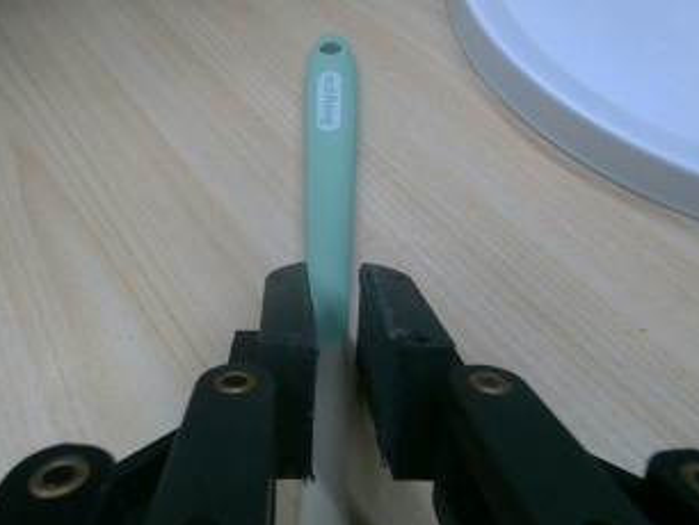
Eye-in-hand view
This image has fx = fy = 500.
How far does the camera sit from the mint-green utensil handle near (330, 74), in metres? 0.140 m
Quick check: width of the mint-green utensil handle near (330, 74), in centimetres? 1.2 cm
